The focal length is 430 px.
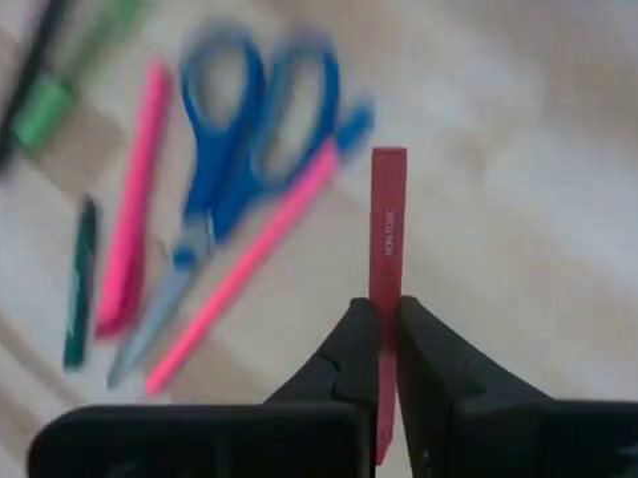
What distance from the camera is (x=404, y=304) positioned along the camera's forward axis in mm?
100

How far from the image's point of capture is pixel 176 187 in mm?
214

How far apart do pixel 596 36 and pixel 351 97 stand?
0.106 meters

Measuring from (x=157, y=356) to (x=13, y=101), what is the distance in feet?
0.486

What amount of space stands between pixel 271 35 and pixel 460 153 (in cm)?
10.3

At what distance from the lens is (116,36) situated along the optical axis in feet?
0.715

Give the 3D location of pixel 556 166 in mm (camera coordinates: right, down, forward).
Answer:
(102, -31, 180)

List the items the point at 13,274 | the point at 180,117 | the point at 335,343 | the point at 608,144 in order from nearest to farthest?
the point at 335,343 → the point at 608,144 → the point at 180,117 → the point at 13,274

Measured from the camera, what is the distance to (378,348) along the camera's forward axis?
7.8 cm

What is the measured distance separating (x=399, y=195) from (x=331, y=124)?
0.355 feet

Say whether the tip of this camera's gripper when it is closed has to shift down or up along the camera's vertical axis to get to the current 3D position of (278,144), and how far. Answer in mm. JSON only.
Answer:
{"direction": "up", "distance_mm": 64}

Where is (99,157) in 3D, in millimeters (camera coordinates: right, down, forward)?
(-111, -41, 222)

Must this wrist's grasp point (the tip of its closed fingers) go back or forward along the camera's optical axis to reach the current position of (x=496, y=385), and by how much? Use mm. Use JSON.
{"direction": "back", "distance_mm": 46}

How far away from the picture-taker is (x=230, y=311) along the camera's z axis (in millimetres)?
210

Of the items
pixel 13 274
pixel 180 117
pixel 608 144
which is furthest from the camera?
pixel 13 274

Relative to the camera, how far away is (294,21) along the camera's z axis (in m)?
0.201

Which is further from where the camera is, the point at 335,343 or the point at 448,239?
the point at 448,239

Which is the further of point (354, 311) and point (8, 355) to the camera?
point (8, 355)

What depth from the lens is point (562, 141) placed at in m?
0.180

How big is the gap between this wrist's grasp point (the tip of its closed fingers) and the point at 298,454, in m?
0.074

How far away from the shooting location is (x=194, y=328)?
0.211m

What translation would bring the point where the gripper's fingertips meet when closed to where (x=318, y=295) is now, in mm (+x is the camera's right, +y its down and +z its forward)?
(-16, 7, 94)

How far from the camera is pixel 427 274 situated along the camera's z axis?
0.192m

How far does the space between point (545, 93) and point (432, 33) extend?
0.056m

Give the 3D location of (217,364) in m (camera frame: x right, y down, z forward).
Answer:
(-0.049, 0.061, 0.212)

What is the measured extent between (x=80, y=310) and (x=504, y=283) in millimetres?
208

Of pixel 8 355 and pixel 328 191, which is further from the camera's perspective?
pixel 8 355
